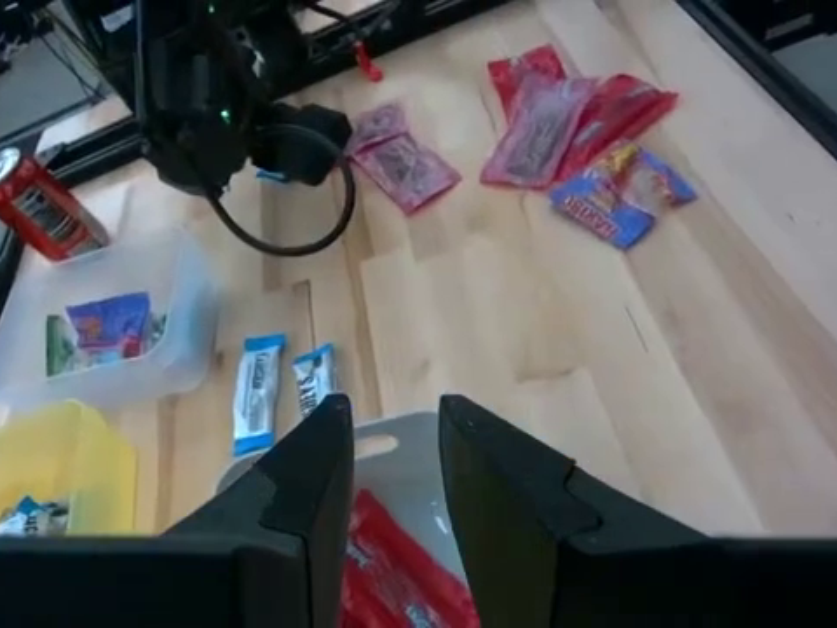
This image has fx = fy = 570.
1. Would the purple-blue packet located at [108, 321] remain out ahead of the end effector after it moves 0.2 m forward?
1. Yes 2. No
1
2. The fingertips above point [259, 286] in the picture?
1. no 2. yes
1
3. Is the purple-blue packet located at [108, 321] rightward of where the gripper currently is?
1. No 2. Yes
1
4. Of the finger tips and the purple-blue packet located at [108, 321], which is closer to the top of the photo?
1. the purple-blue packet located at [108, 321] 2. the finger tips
1
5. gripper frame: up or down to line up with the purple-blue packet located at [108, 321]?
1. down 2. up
1
